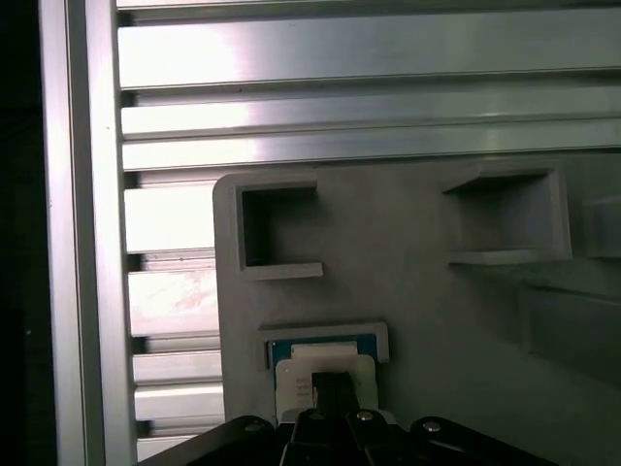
* **depth to the spot at (502, 103):** 19.1 cm
* **depth to the cpu at (291, 374):** 16.3 cm
* **depth to the spot at (360, 250):** 18.1 cm
* **depth to the spot at (266, 272):** 14.1 cm
